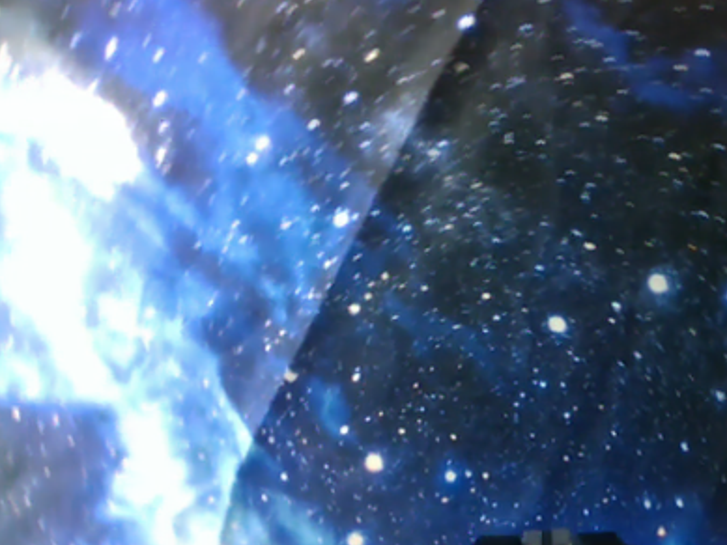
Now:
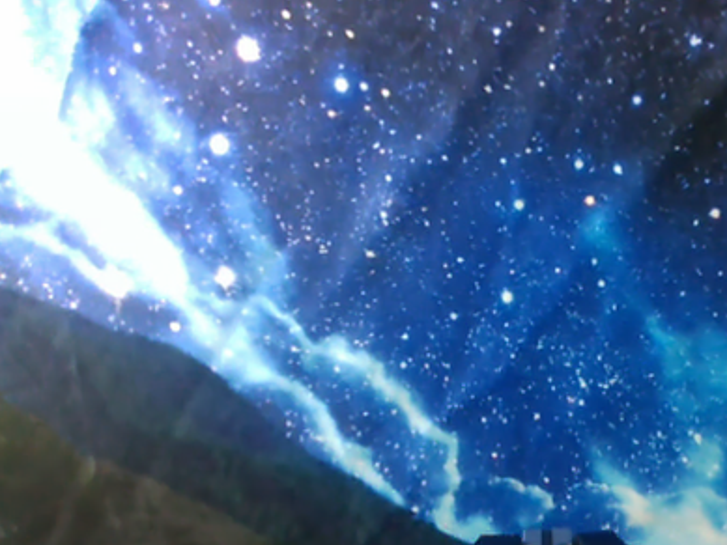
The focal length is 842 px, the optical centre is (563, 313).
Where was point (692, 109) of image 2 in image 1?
[726, 448]
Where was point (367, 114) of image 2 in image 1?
[467, 497]
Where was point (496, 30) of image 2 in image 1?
[562, 415]
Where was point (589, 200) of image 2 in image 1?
[658, 533]
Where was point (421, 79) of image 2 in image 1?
[507, 462]
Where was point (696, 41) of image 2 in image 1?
[719, 397]
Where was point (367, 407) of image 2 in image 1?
out of view
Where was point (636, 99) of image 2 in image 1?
[681, 448]
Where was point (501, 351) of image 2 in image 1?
out of view
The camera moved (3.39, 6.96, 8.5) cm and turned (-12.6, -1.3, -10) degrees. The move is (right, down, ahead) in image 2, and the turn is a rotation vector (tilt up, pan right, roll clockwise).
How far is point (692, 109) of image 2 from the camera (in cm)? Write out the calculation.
Match in image 1: (726, 448)
Lens distortion: small
Corrected for the turn = (726, 448) rotated by (12.6, 1.3, 10) degrees = (734, 290)
Disparity in y = 290 - 109 = 181 px
Pixels from centre = 290 - 313 = -23 px
Depth = (focal length * move down - pixels from centre * move ahead) / disparity = (842 * 6.96 - (-23) * 8.5) / 181 = (5860.32 - (-195.5)) / 181 = 6055.82 / 181 = 33.5 cm
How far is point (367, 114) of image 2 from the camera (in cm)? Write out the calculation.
Match in image 1: (467, 497)
Lens distortion: small
Corrected for the turn = (467, 497) rotated by (12.6, 1.3, 10) degrees = (474, 292)
Disparity in y = 292 - 114 = 178 px
Pixels from centre = 292 - 313 = -21 px
Depth = (focal length * move down - pixels from centre * move ahead) / disparity = (842 * 6.96 - (-21) * 8.5) / 178 = (5860.32 - (-178.5)) / 178 = 6038.82 / 178 = 33.9 cm
